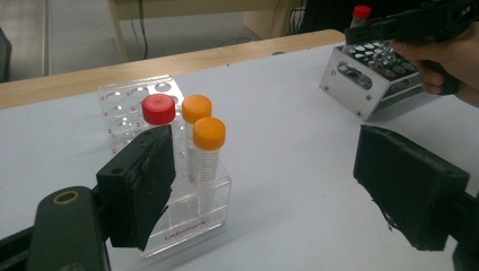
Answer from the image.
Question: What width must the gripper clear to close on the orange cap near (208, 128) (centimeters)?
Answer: Roughly 2.0 cm.

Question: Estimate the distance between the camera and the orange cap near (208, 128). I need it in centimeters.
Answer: Its depth is about 15.4 cm.

